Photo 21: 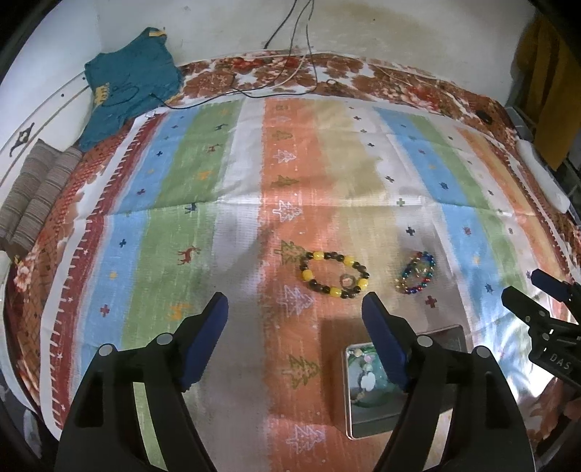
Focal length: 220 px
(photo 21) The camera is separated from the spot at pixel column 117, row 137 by 0.450m.
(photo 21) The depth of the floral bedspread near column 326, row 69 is 0.648m.
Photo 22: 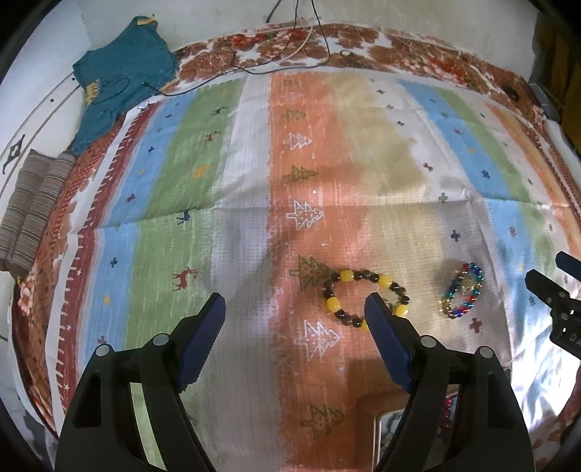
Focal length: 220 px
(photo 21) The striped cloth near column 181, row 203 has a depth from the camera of 0.325m.
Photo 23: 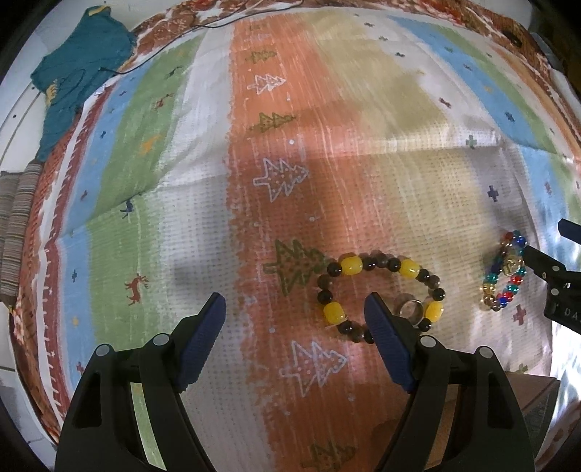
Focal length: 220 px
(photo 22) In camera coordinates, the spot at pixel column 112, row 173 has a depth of 0.326m.
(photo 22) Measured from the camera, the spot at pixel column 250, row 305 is 0.209m away.
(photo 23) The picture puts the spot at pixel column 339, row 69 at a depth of 0.198m.
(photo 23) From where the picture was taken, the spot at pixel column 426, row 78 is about 0.186m away.
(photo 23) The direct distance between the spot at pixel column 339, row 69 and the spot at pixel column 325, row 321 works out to 0.257m.
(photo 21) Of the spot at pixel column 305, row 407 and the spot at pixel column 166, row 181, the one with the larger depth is the spot at pixel column 166, row 181.
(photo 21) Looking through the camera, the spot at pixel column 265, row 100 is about 0.524m away.
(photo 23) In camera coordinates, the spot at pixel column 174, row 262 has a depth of 0.154m.
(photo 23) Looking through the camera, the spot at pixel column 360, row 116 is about 0.175m away.
